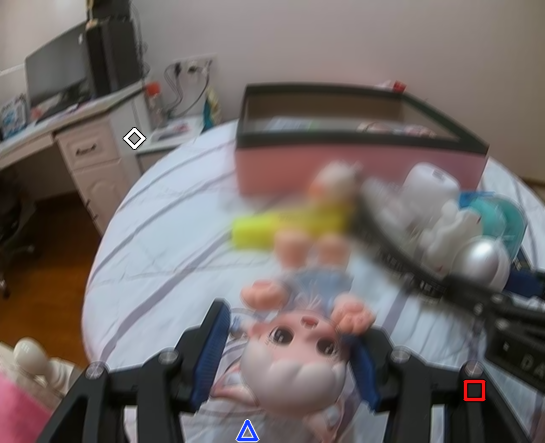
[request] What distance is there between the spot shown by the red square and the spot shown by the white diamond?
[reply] 127 centimeters.
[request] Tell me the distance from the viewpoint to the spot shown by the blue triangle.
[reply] 9 centimeters.
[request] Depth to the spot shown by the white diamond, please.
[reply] 102 centimeters.
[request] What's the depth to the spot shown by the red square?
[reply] 5 centimeters.
